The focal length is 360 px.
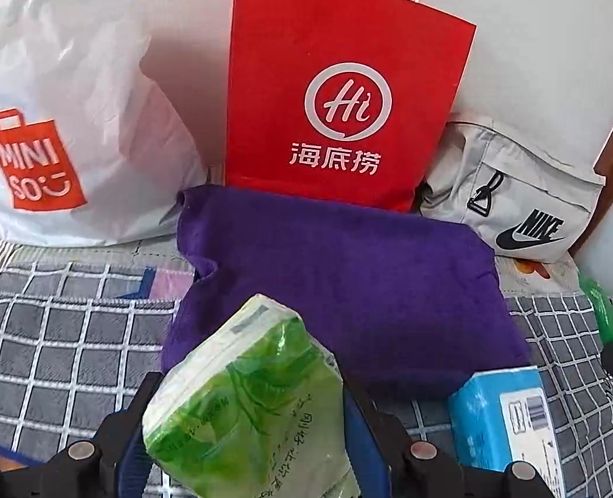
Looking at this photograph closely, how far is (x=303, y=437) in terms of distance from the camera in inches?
3.74

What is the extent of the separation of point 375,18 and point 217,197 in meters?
0.240

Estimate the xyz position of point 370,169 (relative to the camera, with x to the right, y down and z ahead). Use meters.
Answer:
(0.071, -0.086, 0.384)

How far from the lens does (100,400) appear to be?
9.11 inches

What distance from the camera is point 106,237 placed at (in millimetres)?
311

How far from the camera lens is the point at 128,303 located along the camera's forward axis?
0.297 meters

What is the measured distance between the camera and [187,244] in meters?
0.317

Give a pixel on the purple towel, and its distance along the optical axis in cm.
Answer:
(351,293), 35.9 cm

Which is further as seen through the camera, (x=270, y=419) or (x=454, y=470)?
(x=270, y=419)

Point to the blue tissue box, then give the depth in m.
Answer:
(509, 427), 0.231 m

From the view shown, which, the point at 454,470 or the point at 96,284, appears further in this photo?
the point at 96,284

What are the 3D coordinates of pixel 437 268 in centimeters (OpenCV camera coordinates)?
(15.7, 2.0, 41.2)

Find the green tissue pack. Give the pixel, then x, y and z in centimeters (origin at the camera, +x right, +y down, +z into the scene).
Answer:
(252, 427), at (-1.3, 4.5, 8.3)

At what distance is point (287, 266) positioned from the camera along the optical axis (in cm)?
36.4

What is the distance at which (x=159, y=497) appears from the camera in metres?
0.193

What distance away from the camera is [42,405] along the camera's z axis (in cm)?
21.1

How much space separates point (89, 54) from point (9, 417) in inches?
11.30

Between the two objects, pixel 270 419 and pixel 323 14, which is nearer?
pixel 270 419

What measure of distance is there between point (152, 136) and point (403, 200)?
0.287 metres

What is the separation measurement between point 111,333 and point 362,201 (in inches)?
11.82
